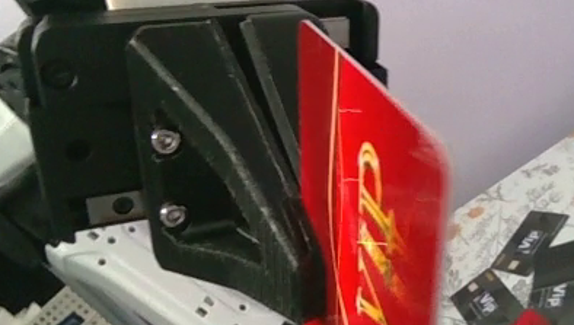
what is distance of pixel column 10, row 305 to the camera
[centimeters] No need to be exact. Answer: The camera is 138 centimeters from pixel column 10, row 305.
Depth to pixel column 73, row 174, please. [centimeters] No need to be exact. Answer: The camera is 18 centimeters from pixel column 73, row 174.
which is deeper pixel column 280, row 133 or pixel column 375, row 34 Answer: Pixel column 375, row 34 is more distant.
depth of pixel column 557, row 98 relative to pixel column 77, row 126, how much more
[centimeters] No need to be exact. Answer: My estimate is 58 centimeters.
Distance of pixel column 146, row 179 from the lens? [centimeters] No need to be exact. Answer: I'd estimate 16 centimeters.
